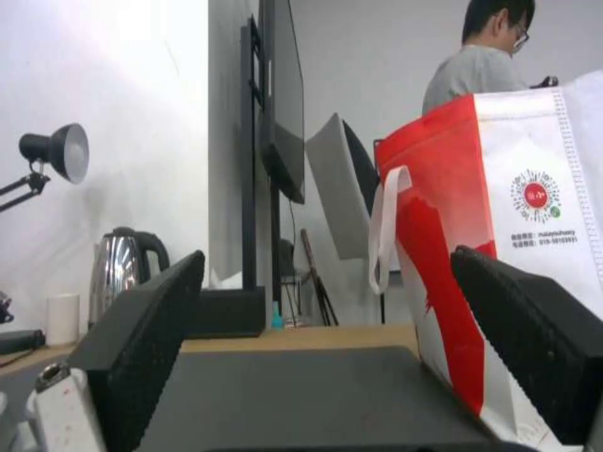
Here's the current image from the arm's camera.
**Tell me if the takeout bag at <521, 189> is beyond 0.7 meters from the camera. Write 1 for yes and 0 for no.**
0

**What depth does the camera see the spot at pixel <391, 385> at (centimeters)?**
49.6 centimeters

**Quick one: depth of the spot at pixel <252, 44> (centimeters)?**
109.6 centimeters

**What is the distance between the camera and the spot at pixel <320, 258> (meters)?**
3.380 meters

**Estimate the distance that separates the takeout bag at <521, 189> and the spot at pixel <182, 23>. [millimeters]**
1021 millimeters

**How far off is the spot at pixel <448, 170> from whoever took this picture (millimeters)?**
370 millimeters

